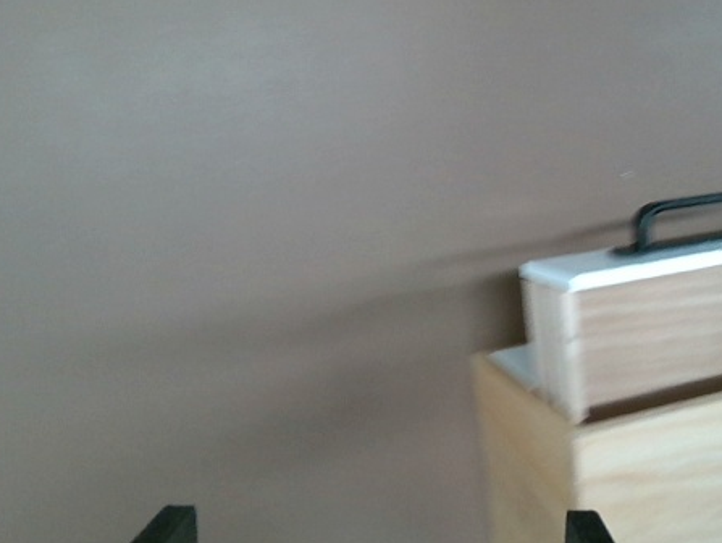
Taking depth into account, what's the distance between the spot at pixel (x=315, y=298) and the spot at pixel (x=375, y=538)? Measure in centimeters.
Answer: 23.8 cm or so.
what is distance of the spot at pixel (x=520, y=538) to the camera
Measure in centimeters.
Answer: 50.3 cm from the camera.
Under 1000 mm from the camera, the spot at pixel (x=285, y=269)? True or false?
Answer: true
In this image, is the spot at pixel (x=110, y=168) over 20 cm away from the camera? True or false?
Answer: true
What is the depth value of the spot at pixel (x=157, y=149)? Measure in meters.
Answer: Maybe 0.517 m.
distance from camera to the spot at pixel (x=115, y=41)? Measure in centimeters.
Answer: 50.1 cm, roughly.
